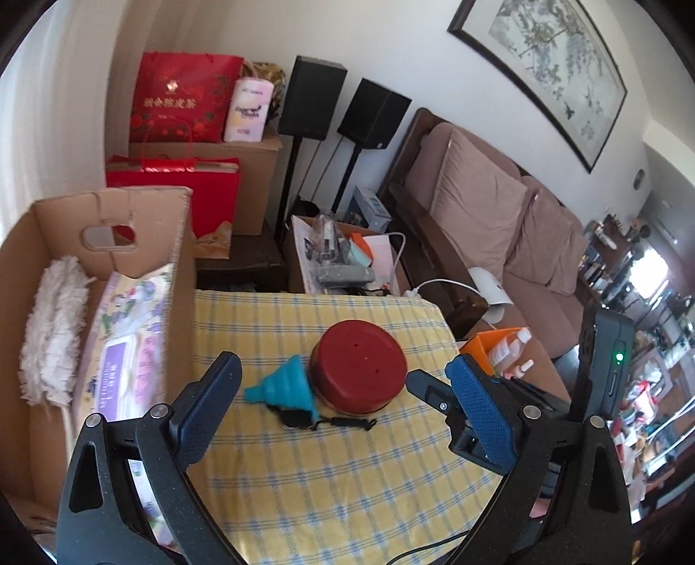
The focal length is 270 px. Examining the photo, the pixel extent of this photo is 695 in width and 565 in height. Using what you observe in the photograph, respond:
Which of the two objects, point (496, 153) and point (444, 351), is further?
point (496, 153)

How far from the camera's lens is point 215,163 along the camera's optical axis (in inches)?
18.77

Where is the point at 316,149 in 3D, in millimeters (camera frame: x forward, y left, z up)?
(913, 106, 484)

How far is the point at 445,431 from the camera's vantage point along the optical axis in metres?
0.30

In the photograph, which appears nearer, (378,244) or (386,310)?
(386,310)

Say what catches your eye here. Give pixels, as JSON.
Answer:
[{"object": "white duster", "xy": [52, 321]}, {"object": "cardboard box", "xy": [108, 217]}]

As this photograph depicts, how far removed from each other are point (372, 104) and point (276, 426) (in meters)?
0.85

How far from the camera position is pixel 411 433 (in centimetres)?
29.0

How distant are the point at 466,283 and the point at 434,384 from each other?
54.4 centimetres

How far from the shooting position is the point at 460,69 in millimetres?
781

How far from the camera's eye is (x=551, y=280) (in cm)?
138.6

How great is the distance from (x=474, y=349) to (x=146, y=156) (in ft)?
2.59

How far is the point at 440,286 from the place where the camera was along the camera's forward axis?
66.0cm

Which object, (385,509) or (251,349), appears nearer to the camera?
(385,509)

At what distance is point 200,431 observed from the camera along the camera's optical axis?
0.07 meters

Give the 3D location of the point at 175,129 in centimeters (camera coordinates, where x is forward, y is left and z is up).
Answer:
(41.8, 36.0, 31.9)

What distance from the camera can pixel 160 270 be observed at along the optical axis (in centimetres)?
27.2

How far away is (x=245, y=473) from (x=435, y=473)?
22.1cm
